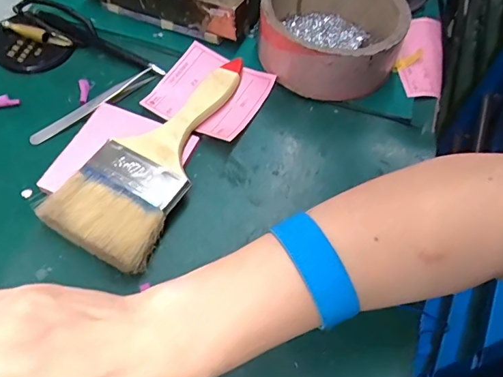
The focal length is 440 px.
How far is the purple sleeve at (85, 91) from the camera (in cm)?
36.4
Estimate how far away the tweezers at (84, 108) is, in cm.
35.4
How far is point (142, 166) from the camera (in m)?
0.312
